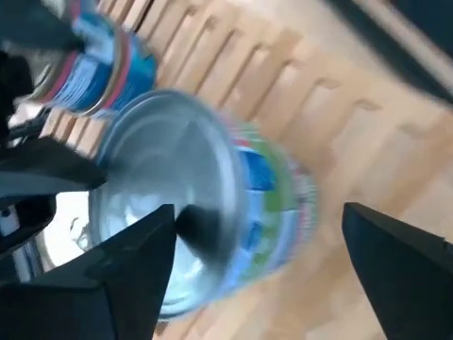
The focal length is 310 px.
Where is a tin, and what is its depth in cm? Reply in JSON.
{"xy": [190, 160], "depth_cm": 11.4}
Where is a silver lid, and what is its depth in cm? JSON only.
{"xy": [167, 156], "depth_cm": 12.0}
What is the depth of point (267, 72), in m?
0.208
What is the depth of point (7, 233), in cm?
17.5
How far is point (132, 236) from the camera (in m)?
0.078
